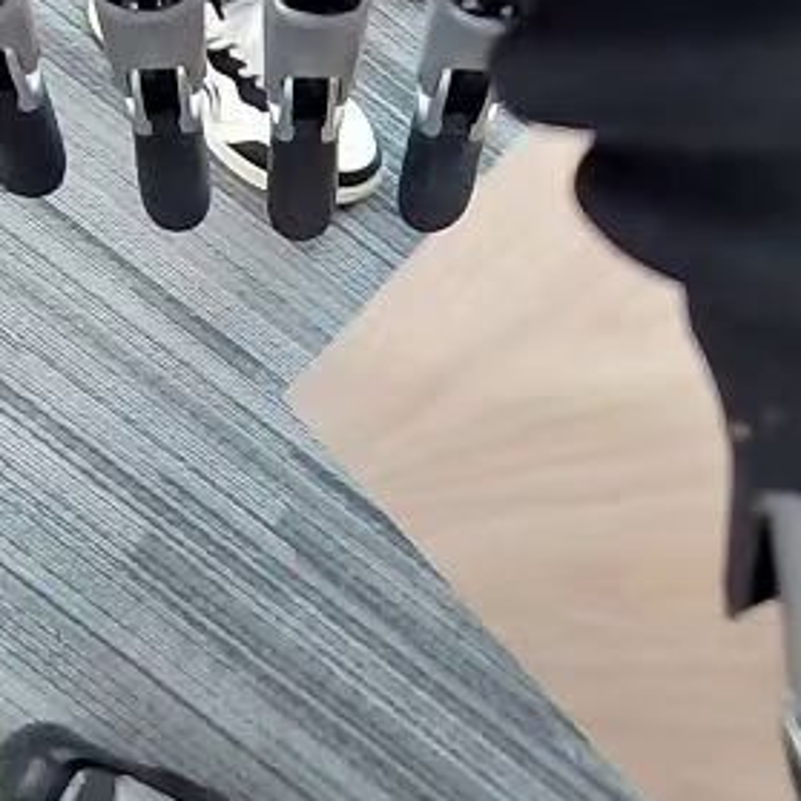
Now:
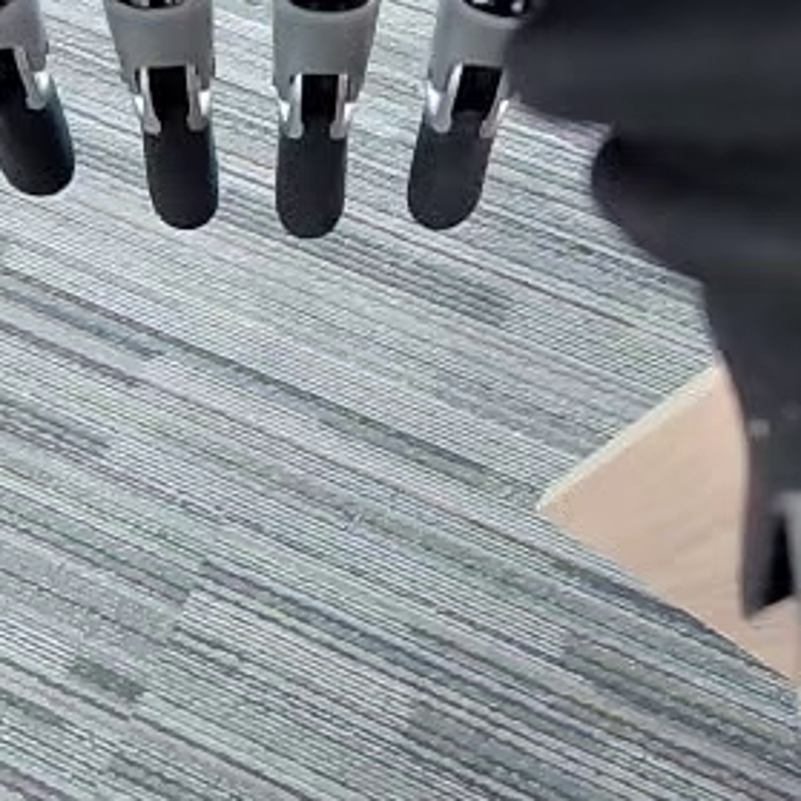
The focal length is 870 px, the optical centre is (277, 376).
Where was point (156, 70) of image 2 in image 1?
on the gripper
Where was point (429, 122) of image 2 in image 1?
on the gripper
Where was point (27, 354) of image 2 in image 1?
out of view
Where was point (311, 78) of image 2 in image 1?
on the gripper
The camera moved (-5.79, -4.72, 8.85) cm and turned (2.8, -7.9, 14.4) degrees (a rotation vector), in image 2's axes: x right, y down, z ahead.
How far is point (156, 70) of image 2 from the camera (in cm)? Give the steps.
Match in image 1: it moves with the camera, so can't triangulate
Depth ≈ 15.1 cm
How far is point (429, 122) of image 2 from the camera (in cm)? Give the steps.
Match in image 1: it moves with the camera, so can't triangulate
Depth ≈ 14.7 cm
